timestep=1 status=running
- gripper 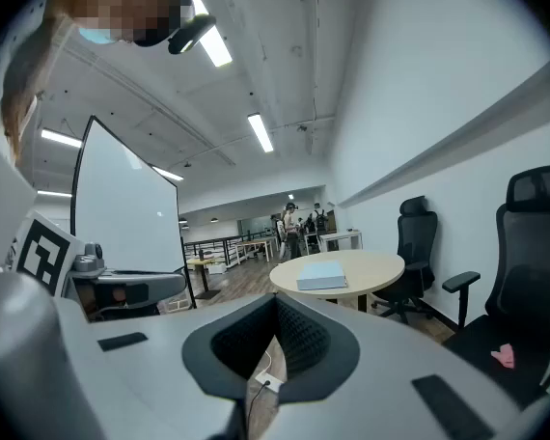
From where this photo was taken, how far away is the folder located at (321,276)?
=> ~0.70 m
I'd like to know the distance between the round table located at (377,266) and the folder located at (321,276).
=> ~0.42 m
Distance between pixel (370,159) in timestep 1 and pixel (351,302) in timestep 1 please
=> ~1.85 m
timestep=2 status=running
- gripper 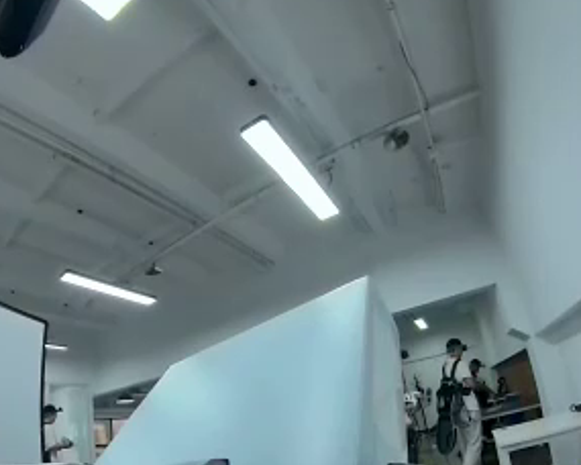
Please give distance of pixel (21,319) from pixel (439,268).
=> ~3.52 m
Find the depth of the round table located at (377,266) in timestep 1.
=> ~0.78 m
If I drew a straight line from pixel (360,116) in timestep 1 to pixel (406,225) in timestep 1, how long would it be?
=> ~1.50 m
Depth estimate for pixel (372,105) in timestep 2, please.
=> ~2.47 m
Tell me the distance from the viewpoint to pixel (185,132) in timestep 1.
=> ~2.57 m
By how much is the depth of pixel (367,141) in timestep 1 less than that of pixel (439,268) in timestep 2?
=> 1.60 m
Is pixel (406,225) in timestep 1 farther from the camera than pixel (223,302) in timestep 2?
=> no
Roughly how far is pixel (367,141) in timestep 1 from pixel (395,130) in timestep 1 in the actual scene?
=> ~0.61 m
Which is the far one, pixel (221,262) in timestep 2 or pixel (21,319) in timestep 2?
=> pixel (221,262) in timestep 2
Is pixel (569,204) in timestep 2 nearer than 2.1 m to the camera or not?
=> yes
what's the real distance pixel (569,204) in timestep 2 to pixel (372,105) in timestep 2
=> ~1.64 m
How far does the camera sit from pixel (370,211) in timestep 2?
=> ~3.40 m
